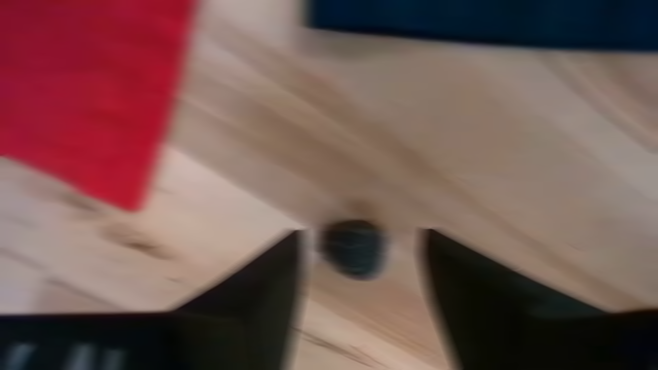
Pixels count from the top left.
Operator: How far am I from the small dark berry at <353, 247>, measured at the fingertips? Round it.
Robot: 2 centimetres.
